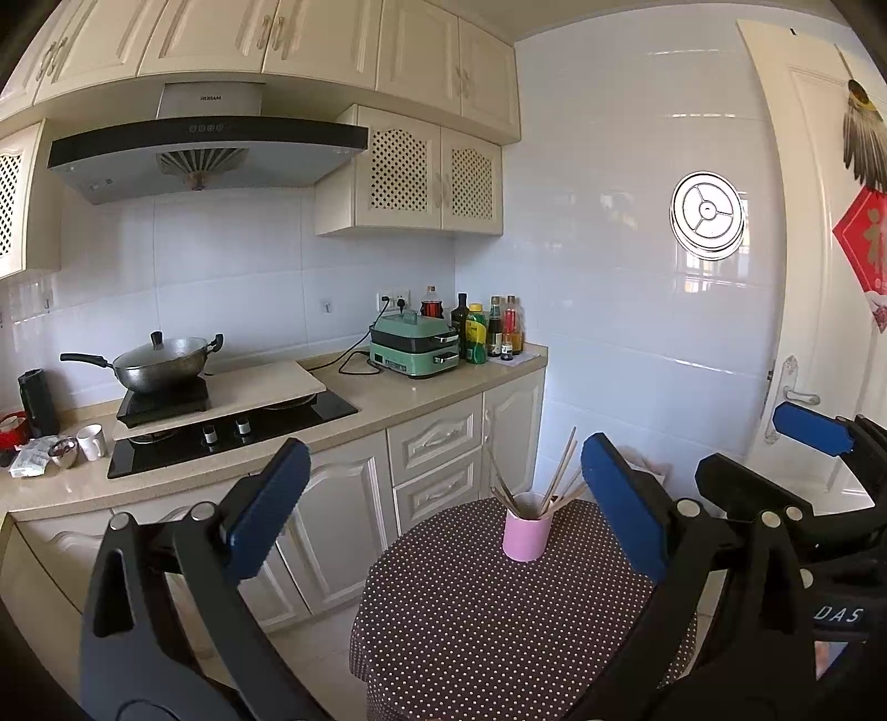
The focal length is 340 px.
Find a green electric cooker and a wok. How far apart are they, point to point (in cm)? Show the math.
Green electric cooker: at (416, 350), depth ≈ 116.3 cm
Wok: at (161, 364), depth ≈ 63.9 cm
Offset in the image plane ≈ 61.5 cm
Depth offset = 116.3 - 63.9 = 52.4 cm
Total distance = sqrt(offset in the image plane^2 + depth offset^2) = sqrt(61.5^2 + 52.4^2) = 80.8 cm
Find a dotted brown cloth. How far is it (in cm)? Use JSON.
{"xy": [477, 622], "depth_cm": 38.4}
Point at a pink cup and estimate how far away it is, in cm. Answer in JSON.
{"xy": [526, 537], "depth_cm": 49.1}
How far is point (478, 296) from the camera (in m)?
1.682
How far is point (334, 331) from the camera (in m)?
1.372
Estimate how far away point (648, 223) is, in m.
1.012
